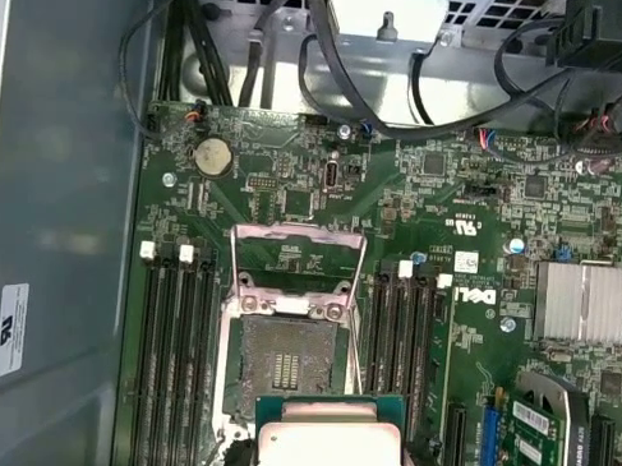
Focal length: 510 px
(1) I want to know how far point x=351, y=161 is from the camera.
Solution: 28.6 cm
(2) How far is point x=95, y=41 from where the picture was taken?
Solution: 20.5 cm
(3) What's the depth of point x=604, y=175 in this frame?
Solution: 29.0 cm
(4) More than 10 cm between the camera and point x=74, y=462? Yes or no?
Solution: Yes
